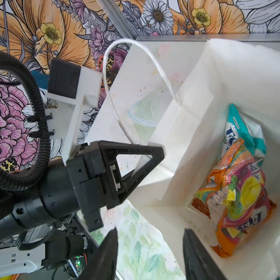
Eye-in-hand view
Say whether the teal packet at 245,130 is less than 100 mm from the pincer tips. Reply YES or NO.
NO
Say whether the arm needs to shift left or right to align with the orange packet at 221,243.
Pretty sure it's right.
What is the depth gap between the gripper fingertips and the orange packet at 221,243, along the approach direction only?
Looks like 3.1 in.
